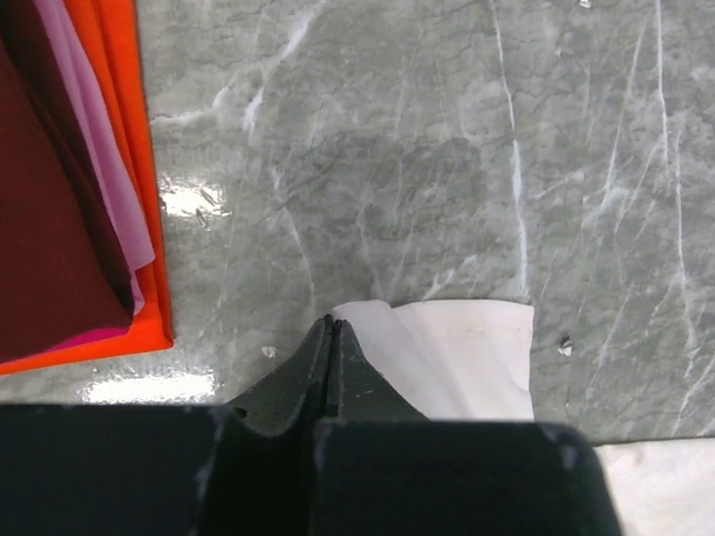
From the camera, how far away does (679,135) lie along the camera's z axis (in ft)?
0.898

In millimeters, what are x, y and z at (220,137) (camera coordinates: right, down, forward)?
(-65, -62, 218)

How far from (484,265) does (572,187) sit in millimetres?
68

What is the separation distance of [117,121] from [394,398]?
6.80 inches

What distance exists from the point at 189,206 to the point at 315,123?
0.242 feet

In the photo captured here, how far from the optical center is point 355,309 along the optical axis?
24.4cm

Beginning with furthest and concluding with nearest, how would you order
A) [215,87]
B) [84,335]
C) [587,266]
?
[587,266] → [215,87] → [84,335]

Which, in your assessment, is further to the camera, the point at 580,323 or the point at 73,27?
the point at 580,323

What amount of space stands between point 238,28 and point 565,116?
7.02 inches

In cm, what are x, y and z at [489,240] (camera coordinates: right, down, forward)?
(7.3, -1.5, 25.6)

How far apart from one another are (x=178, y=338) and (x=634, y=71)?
0.289 metres

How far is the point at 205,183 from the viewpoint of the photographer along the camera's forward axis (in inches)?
8.65

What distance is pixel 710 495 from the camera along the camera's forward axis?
32.2 cm

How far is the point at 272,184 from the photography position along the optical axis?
22.7 centimetres

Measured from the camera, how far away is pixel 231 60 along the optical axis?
21.4 cm

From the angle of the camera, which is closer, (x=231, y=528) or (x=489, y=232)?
(x=231, y=528)

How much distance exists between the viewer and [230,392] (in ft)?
0.777

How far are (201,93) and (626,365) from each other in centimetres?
29.4

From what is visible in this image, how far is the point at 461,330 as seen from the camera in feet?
0.852

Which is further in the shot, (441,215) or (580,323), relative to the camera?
(580,323)

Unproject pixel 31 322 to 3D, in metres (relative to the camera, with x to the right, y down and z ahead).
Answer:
(-0.105, 0.018, 0.145)

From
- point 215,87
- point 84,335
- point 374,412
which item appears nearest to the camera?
point 374,412

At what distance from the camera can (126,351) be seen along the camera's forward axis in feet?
0.685
